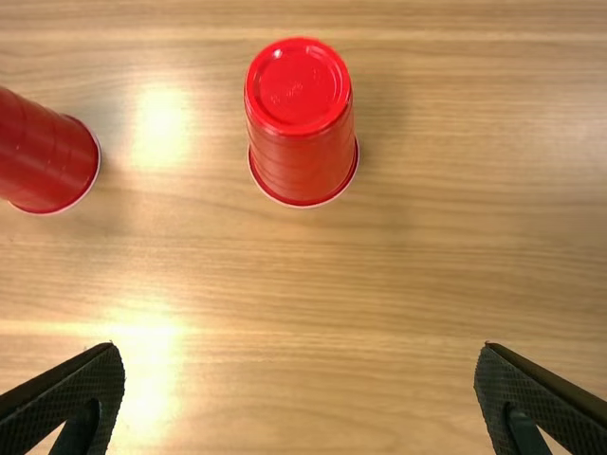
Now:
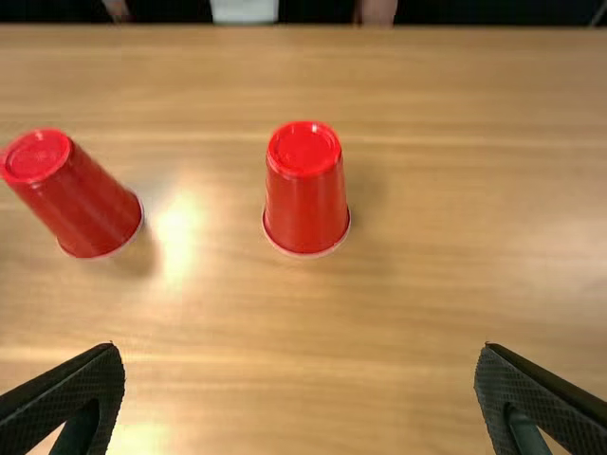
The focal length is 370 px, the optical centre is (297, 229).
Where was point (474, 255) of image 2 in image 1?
[509, 203]
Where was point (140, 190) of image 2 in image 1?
[91, 117]
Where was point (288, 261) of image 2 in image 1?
[282, 213]
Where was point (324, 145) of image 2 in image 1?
[327, 81]
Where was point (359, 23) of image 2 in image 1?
out of view
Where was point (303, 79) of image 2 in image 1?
out of view
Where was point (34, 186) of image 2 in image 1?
out of view
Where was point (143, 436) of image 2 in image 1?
[137, 410]
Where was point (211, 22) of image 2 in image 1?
out of view
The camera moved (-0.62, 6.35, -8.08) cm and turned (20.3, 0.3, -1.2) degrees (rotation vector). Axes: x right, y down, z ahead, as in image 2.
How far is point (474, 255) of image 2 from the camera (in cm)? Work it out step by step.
Match in image 1: (509, 203)
Lens distortion: small
Without the rotation = (509, 203) rotated by (-20.3, -0.3, 1.2) degrees = (514, 342)
Disparity in y = 342 − 255 = 87 px
Pixels from centre = 342 − 229 = 113 px
Depth = (focal length × move down − pixels from centre × move ahead) / disparity = (370 × 6.35 − 113 × (-8.08)) / 87 = (2349.5 − (-913.04)) / 87 = 3262.54 / 87 = 37.5 cm
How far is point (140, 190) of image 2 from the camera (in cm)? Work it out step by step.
Match in image 1: (91, 117)
Lens distortion: small
Without the rotation = (91, 117) rotated by (-20.3, -0.3, 1.2) degrees = (98, 247)
Disparity in y = 247 − 190 = 57 px
Pixels from centre = 247 − 229 = 18 px
Depth = (focal length × move down − pixels from centre × move ahead) / disparity = (370 × 6.35 − 18 × (-8.08)) / 57 = (2349.5 − (-145.44)) / 57 = 2494.94 / 57 = 43.8 cm
